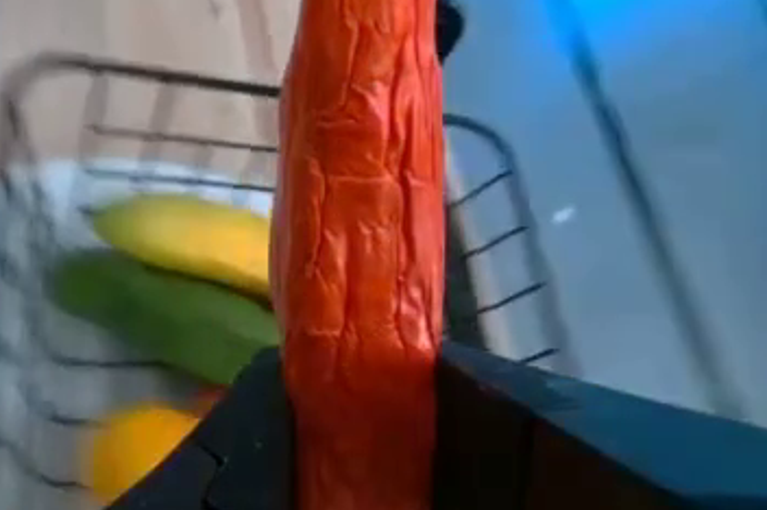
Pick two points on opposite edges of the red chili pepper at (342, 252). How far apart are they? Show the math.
Actual size ≈ 2.1 cm
Endpoints: (273, 253), (443, 252)
Size in pixels = sqrt((443 - 273)^2 + (253 - 252)^2) = 170 px
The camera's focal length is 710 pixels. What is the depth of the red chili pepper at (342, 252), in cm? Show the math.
Distance = focal length * actual size / size in pixels = 710 * 2.1 / 170 = 8.8 cm
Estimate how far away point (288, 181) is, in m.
0.088
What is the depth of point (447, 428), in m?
0.074
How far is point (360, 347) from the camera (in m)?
0.084
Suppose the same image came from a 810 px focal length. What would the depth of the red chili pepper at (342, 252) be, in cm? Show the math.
Distance = focal length * actual size / size in pixels = 810 * 2.1 / 170 = 10.0 cm
